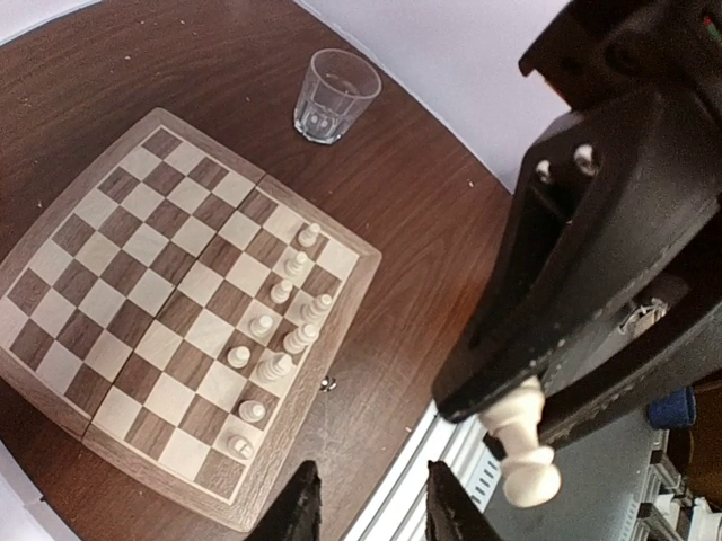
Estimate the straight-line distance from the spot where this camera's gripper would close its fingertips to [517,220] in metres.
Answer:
0.08

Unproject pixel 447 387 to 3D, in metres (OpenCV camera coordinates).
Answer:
(0.017, 0.024, 0.082)

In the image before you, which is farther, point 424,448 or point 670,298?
point 424,448

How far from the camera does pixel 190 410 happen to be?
0.818 feet

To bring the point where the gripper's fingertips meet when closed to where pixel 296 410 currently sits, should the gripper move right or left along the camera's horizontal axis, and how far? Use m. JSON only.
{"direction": "left", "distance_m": 0.061}

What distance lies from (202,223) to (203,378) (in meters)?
0.13

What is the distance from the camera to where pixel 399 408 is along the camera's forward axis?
0.36 m

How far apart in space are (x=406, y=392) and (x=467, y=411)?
0.993 ft

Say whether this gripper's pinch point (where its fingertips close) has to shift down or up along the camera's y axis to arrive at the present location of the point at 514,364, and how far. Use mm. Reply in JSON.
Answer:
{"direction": "up", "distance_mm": 37}

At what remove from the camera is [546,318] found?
64 mm

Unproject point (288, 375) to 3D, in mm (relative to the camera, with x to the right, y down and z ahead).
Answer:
(-67, 76, 295)

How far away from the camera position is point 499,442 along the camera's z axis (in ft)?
0.26

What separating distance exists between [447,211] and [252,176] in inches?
10.28

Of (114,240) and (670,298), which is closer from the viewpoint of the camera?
(670,298)

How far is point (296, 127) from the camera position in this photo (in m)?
0.42

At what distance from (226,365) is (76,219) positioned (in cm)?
18.1

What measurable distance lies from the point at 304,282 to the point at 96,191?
20.8 cm

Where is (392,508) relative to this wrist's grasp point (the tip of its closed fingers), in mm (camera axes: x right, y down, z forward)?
(18, 160, 220)

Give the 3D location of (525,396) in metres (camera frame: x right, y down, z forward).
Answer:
(0.034, 0.025, 0.077)

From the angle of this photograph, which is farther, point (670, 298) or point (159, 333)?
point (159, 333)

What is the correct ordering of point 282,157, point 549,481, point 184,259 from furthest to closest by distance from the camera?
1. point 282,157
2. point 184,259
3. point 549,481

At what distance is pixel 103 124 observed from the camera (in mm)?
311

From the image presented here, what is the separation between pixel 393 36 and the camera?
0.56 m

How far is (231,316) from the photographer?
0.954 ft

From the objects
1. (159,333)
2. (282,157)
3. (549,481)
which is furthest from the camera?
(282,157)

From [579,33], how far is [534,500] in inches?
4.21

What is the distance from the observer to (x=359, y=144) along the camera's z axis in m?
0.46
